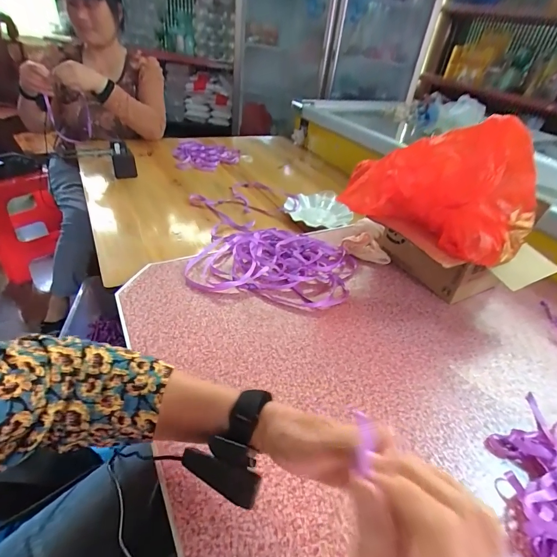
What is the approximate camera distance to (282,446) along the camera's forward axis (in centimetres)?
27.5

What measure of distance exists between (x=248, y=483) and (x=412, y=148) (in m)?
0.525

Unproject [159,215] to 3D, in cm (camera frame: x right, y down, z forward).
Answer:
(-33.8, -17.9, 94.8)

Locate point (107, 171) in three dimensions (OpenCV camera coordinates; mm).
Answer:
(-526, -330, 1025)

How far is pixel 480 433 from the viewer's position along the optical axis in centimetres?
42.0

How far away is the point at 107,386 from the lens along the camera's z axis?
311 millimetres

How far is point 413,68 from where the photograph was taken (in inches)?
68.28

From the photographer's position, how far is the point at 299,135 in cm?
133.1

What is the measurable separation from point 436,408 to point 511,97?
186.2cm

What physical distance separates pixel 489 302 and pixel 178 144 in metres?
1.088

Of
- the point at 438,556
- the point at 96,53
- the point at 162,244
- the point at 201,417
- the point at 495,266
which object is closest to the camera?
the point at 438,556

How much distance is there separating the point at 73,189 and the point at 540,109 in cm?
208.5

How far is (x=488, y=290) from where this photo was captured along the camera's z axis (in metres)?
0.653

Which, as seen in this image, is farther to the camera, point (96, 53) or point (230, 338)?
point (96, 53)

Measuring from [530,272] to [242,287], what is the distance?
47.5 cm

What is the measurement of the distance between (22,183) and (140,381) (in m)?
1.707

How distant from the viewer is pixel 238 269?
0.646 metres

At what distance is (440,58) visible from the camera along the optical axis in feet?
5.924

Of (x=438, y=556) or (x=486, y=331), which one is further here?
(x=486, y=331)

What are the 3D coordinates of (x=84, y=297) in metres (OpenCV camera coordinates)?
(-0.842, 0.085, 1.448)

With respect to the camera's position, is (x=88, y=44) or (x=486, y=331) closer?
(x=486, y=331)

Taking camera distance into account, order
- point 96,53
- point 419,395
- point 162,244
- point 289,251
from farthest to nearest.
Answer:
point 96,53 > point 162,244 > point 289,251 > point 419,395

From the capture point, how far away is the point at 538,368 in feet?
1.696
